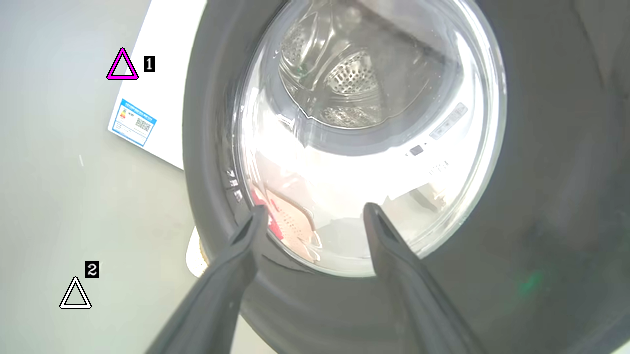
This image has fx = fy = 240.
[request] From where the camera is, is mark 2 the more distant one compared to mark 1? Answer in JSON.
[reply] {"estimate": false}
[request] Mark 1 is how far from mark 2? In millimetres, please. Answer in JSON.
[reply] {"estimate_mm": 541}
